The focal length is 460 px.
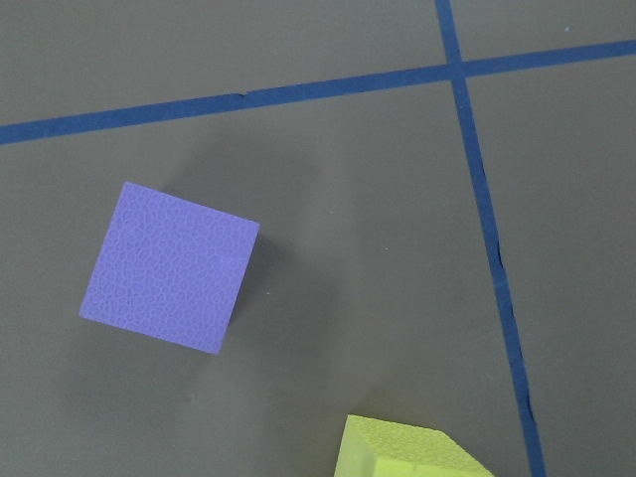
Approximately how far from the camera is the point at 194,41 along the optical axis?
0.862ft

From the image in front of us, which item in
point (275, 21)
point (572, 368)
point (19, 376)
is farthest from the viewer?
point (572, 368)

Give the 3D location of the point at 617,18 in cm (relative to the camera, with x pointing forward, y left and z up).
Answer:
(30.8, -20.2, 15.0)

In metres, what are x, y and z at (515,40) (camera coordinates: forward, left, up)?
(0.294, -0.126, 0.128)

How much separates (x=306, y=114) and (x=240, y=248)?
108 mm

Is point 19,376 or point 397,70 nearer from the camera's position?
point 19,376

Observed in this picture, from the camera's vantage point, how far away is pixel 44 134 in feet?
0.816

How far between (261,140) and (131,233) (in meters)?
0.102

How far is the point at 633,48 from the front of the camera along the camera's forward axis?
0.309m

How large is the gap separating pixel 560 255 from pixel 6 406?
33.3 cm

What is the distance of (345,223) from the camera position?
0.273 meters

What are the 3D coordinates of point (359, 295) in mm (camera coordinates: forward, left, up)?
(273, -24, -33)

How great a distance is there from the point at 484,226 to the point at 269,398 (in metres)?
0.166

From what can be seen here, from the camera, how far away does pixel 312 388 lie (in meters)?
0.267

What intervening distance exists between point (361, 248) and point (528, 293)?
0.365 ft

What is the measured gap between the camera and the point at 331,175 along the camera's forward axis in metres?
0.273

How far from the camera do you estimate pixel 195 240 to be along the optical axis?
0.652ft

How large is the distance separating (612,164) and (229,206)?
25.0 centimetres

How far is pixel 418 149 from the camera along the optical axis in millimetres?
282

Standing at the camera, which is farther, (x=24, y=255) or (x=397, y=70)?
(x=397, y=70)

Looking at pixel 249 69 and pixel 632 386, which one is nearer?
pixel 249 69

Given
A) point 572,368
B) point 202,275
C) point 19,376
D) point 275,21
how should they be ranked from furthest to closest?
point 572,368
point 275,21
point 19,376
point 202,275

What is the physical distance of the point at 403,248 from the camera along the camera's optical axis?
0.278 meters
